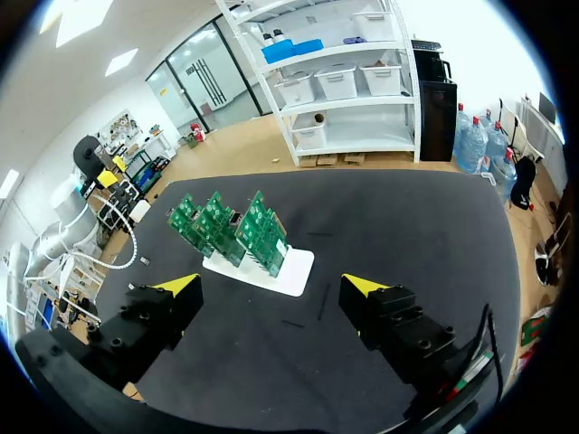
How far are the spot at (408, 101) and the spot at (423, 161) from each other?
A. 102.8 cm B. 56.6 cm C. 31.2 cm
B
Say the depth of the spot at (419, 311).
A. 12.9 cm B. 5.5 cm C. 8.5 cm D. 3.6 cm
B
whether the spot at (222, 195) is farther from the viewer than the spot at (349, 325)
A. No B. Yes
B
